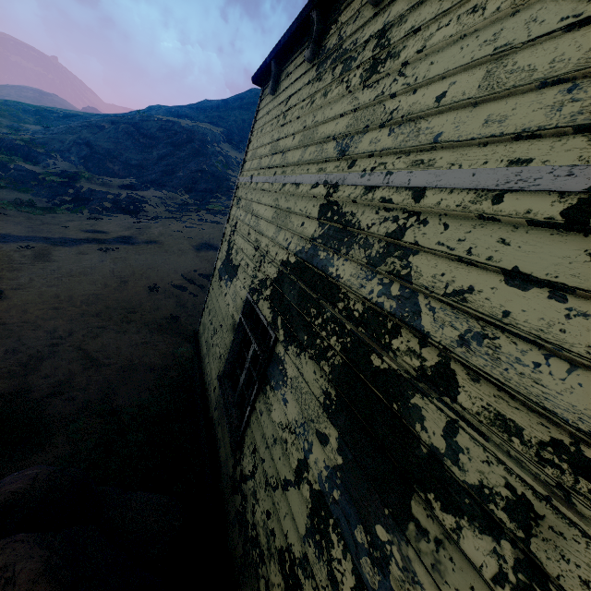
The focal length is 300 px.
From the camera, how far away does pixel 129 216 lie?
19.4m

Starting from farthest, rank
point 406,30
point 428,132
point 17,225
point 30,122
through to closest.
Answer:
point 30,122 → point 17,225 → point 406,30 → point 428,132

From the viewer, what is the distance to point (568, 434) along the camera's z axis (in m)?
0.98

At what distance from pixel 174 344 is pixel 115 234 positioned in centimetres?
975

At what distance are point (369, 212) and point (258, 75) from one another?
5.65m

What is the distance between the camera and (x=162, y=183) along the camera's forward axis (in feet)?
81.7

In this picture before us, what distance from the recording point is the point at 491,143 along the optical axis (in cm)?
142

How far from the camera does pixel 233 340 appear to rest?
4508 mm

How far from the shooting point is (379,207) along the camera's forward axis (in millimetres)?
2080

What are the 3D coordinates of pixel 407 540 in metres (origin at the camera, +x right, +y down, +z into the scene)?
(0.53, 1.16, 1.40)

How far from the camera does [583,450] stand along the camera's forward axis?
0.94 meters

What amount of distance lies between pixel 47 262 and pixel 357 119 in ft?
40.7

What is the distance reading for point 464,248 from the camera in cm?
143

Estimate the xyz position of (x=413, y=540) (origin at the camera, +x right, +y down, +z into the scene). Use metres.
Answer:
(0.54, 1.13, 1.36)

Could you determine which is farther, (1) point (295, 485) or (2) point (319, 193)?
(2) point (319, 193)

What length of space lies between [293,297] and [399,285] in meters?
1.39

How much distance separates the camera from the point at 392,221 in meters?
1.92

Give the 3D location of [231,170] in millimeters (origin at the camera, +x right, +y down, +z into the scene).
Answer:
(-6149, -11989, 28312)

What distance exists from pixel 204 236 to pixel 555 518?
690 inches

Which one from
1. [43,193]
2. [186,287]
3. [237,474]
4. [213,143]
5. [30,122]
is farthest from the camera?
[30,122]

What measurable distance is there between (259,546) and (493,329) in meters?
2.76

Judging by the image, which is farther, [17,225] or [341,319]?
[17,225]

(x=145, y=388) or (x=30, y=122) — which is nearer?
(x=145, y=388)
